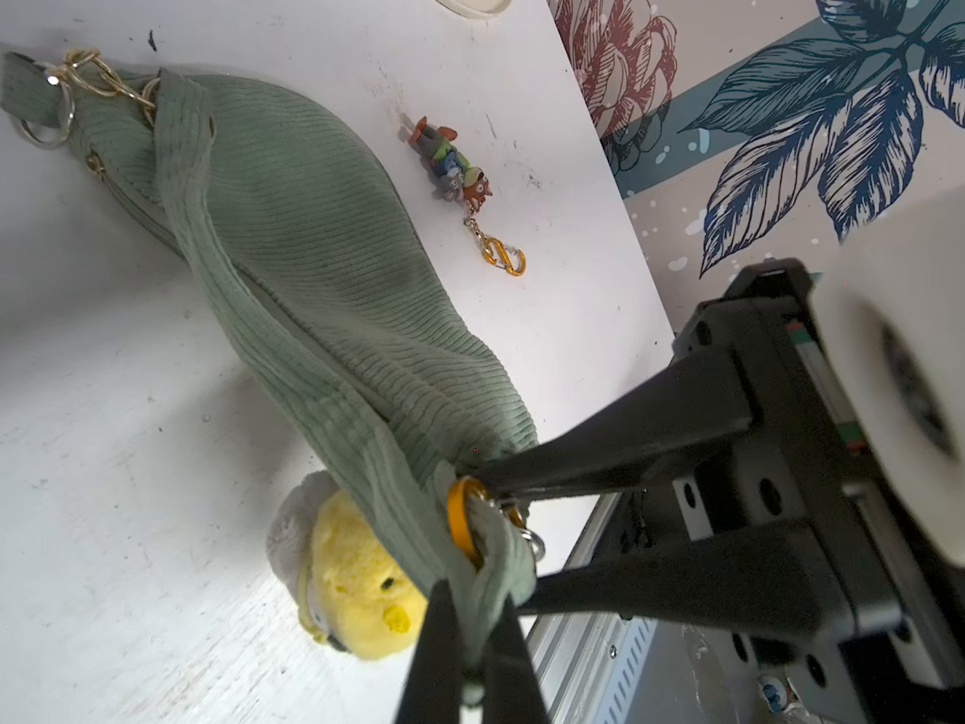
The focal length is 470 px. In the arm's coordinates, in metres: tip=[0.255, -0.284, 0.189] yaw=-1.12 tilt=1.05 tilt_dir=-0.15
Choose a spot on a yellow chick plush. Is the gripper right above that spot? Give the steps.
Yellow chick plush: at (366, 597)
Where the gripper would land: (203, 553)
Offset right in the picture ≈ 0.010 m
Offset up in the picture ≈ -0.006 m
Picture right, in the arm's axes = (cos(yaw), sin(yaw)) = (cos(-1.12), sin(-1.12)) = (0.436, -0.900)
Picture up, in the arm's axes = (-sin(yaw), cos(yaw)) = (0.900, 0.436)
Move = offset right × picture right + offset up × picture up = 0.010 × (0.436, -0.900) + (-0.006) × (0.900, 0.436) = (-0.001, -0.012) m
Goal = tip + move = (0.255, -0.284) + (-0.001, -0.012) = (0.254, -0.296) m
Distance to move = √((-0.001)² + (-0.012)²) = 0.012 m
Lined up (within 0.02 m)? 0.012 < 0.02, so yes
